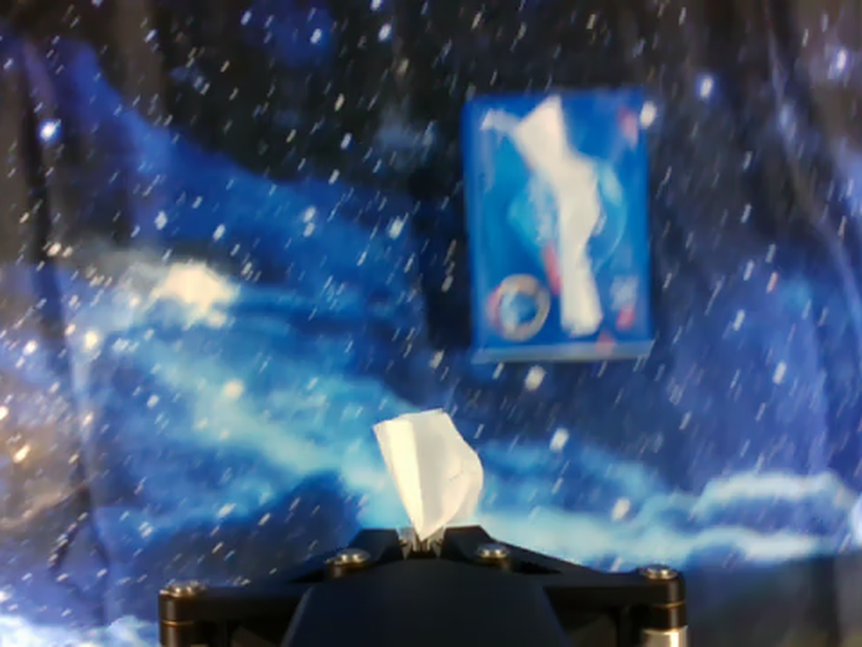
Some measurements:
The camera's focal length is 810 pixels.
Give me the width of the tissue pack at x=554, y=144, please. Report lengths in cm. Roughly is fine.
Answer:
9 centimetres
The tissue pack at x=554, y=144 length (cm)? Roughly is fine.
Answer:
14 centimetres
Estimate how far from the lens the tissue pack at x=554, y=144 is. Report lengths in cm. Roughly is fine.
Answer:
41 centimetres
